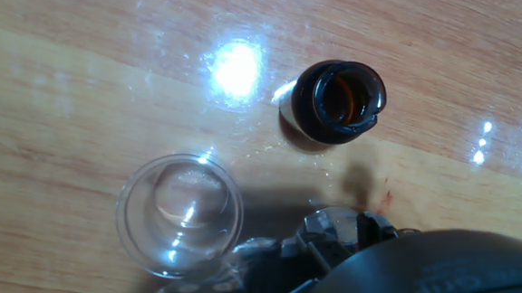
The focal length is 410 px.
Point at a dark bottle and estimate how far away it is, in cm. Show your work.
Location: (335, 99)
Endpoints: (305, 134), (368, 67)
Size in pixels = √((368 − 305)² + (134 − 67)²) = 92 px
True size ≈ 5.8 cm
Distance = focal length × true size / size in pixels = 410 × 5.8 / 92 = 25.8 cm
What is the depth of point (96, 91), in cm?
31.5
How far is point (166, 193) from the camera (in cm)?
32.1
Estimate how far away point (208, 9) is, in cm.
32.4
